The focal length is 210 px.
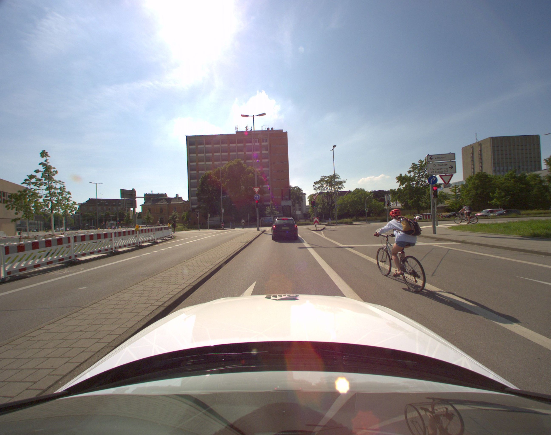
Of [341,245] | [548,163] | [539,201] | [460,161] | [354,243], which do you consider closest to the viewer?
[341,245]

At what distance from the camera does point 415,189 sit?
50.0m

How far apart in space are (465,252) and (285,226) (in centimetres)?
841

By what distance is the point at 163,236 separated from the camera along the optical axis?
16750 millimetres

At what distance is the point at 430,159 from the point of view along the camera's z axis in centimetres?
1346

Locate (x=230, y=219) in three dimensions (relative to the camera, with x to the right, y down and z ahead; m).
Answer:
(-17.61, 1.09, 74.44)

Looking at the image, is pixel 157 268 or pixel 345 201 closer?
pixel 157 268

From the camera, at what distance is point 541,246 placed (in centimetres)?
782

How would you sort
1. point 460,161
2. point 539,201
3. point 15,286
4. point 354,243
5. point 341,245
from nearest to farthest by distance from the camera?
1. point 15,286
2. point 341,245
3. point 354,243
4. point 460,161
5. point 539,201

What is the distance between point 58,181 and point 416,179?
65587mm

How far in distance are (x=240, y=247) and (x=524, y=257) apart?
10272 mm

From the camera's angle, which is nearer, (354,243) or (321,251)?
(321,251)

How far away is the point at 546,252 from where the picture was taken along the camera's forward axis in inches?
281

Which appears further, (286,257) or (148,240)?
(148,240)

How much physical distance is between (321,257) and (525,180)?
101132 millimetres

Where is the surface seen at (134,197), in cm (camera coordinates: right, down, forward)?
(-1907, -244, 2718)

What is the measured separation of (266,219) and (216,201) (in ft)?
47.7

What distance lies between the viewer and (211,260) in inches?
260

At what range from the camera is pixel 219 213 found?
6307 cm

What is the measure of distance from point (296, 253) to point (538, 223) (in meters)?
17.8

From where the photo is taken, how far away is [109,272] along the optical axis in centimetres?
619

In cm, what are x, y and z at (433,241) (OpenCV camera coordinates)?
(840, 134, 1122)

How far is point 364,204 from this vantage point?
160ft
